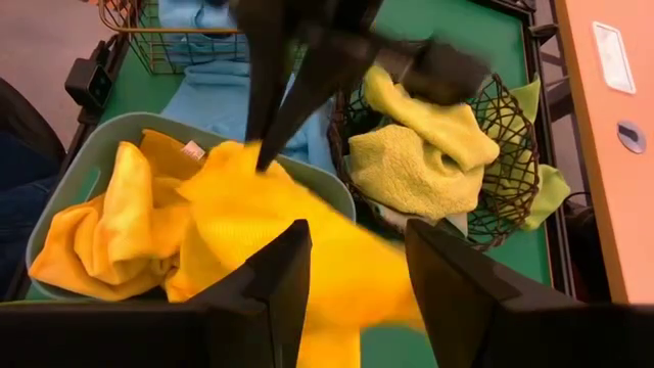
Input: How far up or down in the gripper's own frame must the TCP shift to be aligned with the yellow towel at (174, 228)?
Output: down by 9.9 cm
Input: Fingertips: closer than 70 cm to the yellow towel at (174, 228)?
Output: yes
